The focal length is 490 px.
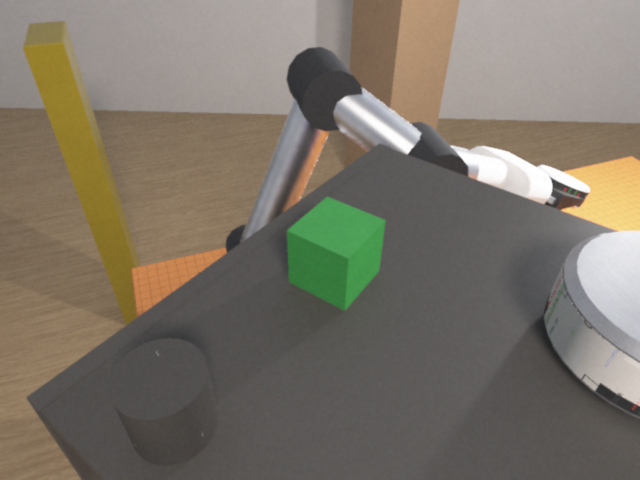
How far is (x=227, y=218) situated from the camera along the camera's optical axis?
7.684 feet

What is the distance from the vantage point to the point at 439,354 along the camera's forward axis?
210mm

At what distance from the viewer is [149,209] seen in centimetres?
238.9

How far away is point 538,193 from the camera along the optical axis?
613mm

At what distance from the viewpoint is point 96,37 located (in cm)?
292.3

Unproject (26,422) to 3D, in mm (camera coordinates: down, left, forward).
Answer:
(574, 923, 1526)

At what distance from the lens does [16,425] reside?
59.78 inches

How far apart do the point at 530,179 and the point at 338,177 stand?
376 millimetres

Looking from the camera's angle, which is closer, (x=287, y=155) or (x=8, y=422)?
(x=287, y=155)

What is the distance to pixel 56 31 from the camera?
4.116 feet

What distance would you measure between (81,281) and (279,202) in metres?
1.704

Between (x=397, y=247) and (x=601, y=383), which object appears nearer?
(x=601, y=383)

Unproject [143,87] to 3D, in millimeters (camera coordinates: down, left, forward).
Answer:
(-979, 1133, 3117)

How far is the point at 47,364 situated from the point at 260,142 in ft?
5.580

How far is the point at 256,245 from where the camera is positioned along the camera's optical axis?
0.263 m

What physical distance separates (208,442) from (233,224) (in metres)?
2.166

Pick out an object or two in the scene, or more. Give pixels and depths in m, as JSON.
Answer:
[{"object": "cube", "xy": [335, 251], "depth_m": 0.211}]

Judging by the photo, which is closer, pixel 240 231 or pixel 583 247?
pixel 583 247
